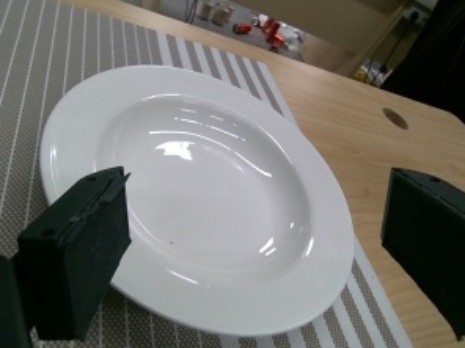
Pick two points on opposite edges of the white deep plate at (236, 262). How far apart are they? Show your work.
Physical span ≈ 20.0 cm
Opposite edges: (105, 72), (296, 325)
Span in the image = √((296 − 105)² + (325 − 72)²) = 317 px
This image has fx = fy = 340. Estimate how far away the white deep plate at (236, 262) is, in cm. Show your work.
Depth = focal length × physical span ÷ span in the image = 340 × 20.0 ÷ 317 = 21.5 cm
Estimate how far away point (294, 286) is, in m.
0.193
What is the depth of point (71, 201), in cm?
7.3
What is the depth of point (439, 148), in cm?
52.9
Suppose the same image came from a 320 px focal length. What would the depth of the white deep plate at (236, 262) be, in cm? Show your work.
Depth = focal length × physical span ÷ span in the image = 320 × 20.0 ÷ 317 = 20.2 cm
